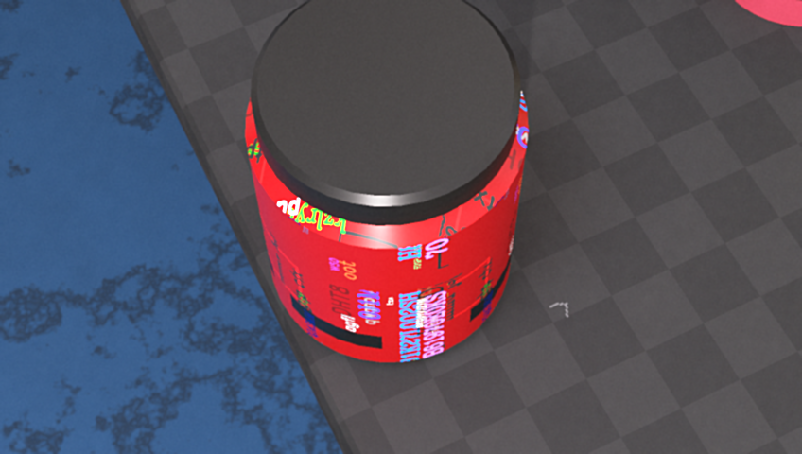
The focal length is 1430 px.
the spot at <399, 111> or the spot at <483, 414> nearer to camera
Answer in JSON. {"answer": "spot at <399, 111>"}
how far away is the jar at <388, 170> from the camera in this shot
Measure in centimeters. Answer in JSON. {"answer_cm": 37.7}
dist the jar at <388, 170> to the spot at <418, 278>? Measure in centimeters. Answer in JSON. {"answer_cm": 4.3}
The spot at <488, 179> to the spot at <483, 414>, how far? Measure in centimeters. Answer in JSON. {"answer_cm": 10.1}
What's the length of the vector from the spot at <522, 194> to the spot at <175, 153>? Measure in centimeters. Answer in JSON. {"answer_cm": 89.4}
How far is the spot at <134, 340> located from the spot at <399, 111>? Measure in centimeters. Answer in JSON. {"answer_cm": 91.5}
